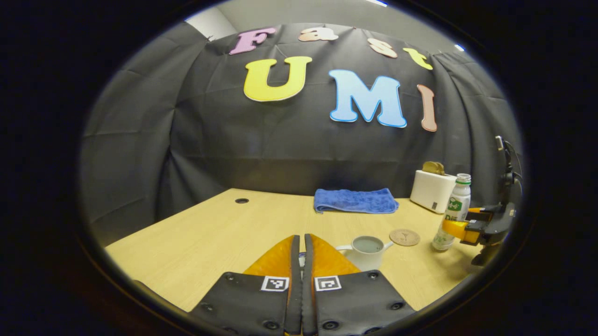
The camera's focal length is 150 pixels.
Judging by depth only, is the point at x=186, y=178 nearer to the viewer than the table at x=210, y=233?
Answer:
no
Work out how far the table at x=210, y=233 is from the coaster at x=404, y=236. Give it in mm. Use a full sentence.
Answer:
The distance from the table at x=210, y=233 to the coaster at x=404, y=236 is 544 mm.
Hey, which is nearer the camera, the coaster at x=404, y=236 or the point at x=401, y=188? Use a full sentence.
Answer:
Between the coaster at x=404, y=236 and the point at x=401, y=188, the one that comes first in depth is the coaster at x=404, y=236.
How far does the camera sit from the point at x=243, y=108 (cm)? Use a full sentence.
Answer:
The point at x=243, y=108 appears at a camera distance of 62 cm.
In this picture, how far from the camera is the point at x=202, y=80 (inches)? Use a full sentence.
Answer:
From the viewpoint of this photo, the point at x=202, y=80 is 22 in away.
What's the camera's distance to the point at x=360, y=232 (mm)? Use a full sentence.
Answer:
The point at x=360, y=232 sits 372 mm from the camera.
